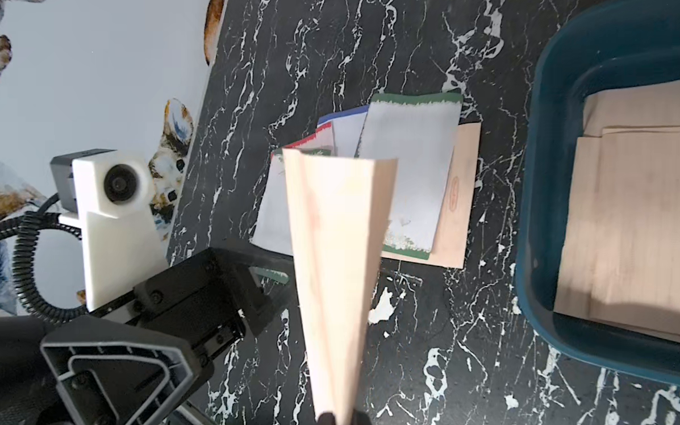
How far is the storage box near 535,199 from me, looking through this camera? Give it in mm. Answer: 294 millimetres
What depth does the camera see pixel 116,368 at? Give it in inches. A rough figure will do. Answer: 7 inches
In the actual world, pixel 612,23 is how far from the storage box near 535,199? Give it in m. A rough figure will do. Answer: 0.14 metres
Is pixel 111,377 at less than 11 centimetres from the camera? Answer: no
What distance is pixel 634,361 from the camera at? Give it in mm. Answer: 246 millimetres
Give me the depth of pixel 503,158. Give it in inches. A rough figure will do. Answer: 14 inches
